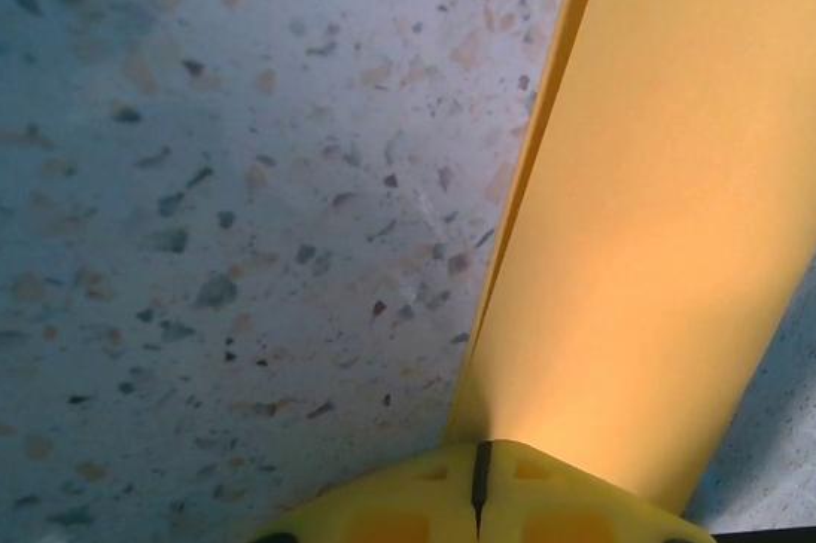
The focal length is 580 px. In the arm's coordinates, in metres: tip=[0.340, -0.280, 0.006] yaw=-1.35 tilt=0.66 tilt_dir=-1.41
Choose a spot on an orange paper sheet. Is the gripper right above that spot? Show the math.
Orange paper sheet: pixel (736, 42)
Where the gripper would land: (474, 466)
Gap right in the image ≈ 0.050 m
Gap up in the image ≈ 0.062 m
Image right, in the arm's axes = (cos(yaw), sin(yaw)) = (cos(-1.35), sin(-1.35)) = (0.219, -0.976)
Image up, in the arm's axes = (-sin(yaw), cos(yaw)) = (0.976, 0.219)
Move = gap right × image right + gap up × image up = 0.050 × (0.219, -0.976) + 0.062 × (0.976, 0.219) = (0.071, -0.035) m
New position = tip + move = (0.340, -0.280) + (0.071, -0.035) = (0.411, -0.315) m
Distance to move = √(0.071² + (-0.035)²) = 0.079 m
Lined up (within 0.02 m)? 0.079 ≥ 0.02, so no
